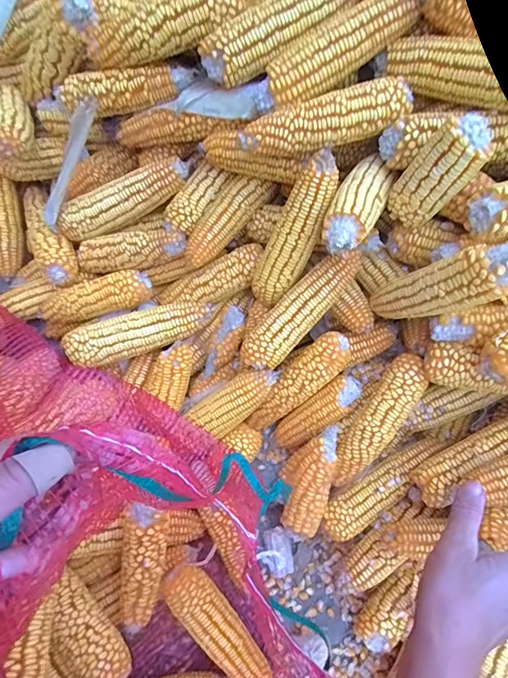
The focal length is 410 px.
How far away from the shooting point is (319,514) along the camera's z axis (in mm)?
450

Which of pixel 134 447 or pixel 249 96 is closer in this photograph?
pixel 134 447

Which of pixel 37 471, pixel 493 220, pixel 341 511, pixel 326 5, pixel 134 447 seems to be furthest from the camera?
pixel 341 511

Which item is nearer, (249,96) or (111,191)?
(249,96)

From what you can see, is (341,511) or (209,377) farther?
(209,377)

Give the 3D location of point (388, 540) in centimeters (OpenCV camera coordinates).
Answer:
(14.1, 21.2, 40.8)

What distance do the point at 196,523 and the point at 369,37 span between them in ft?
1.73

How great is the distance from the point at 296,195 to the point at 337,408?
0.24 metres

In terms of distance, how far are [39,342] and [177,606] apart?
34.6cm

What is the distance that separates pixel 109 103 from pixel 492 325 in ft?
1.50

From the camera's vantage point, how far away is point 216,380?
53.3 centimetres

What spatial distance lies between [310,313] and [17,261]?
0.44 m

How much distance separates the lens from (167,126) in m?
0.46

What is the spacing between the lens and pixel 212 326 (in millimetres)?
543

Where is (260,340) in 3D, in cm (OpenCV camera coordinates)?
(0.8, 0.3, 45.5)

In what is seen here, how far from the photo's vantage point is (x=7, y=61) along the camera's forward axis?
1.721 feet

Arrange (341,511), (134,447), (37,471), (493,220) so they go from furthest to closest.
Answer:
(341,511) > (493,220) > (134,447) > (37,471)

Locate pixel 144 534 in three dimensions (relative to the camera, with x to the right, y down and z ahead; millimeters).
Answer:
(-109, 197, 403)

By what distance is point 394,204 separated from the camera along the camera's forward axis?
0.40 m

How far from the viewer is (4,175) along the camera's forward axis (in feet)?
1.89

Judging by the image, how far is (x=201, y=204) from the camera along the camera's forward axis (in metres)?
0.51

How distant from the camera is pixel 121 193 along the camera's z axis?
19.89 inches

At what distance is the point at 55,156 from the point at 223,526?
19.91 inches
